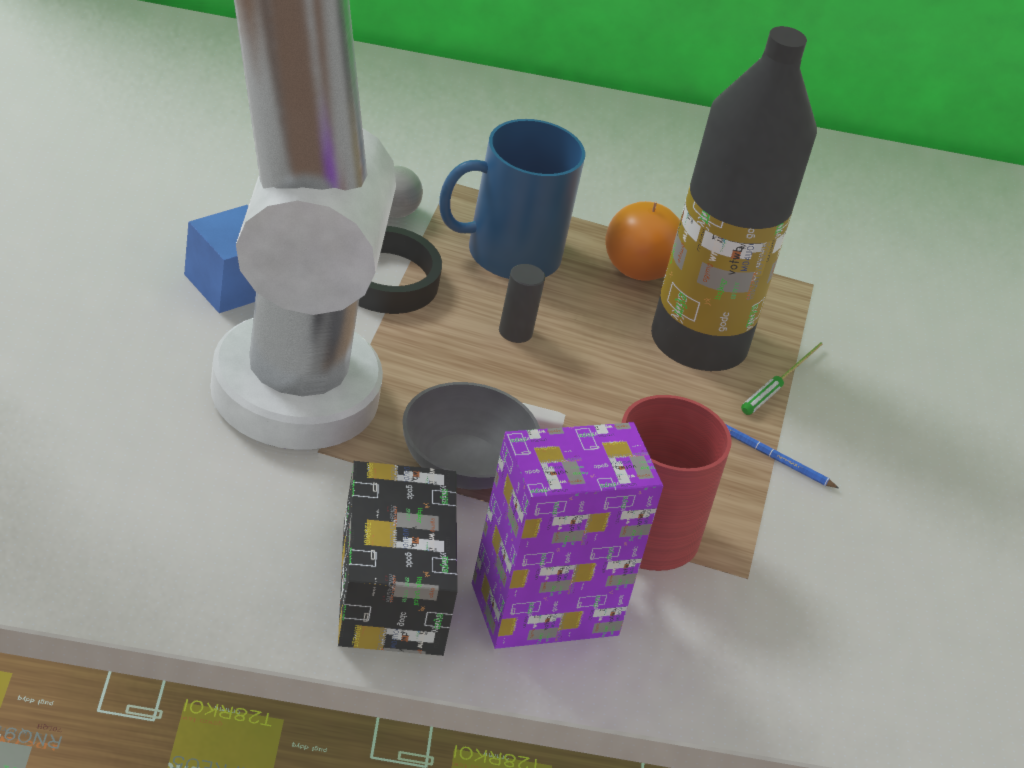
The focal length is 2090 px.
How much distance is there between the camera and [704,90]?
213.0cm

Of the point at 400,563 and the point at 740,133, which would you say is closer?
the point at 400,563

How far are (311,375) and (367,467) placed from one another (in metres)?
0.12

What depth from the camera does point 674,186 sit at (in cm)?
201.3

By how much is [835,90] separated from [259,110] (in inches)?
32.04

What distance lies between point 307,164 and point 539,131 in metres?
0.40

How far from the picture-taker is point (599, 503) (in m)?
1.45

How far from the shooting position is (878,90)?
2113mm

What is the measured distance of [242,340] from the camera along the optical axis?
66.30 inches

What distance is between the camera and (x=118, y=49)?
80.00 inches

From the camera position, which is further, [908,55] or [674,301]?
[908,55]

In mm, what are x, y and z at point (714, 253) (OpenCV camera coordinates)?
(167, -108, 1730)

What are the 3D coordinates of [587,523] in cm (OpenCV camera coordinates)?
(5.3, 9.7, 146.1)

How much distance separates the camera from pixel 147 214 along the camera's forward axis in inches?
72.63

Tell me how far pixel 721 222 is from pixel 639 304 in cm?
17.5

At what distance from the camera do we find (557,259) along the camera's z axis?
6.134ft

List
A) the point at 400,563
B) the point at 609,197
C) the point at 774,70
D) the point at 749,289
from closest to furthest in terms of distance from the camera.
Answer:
the point at 400,563 → the point at 774,70 → the point at 749,289 → the point at 609,197
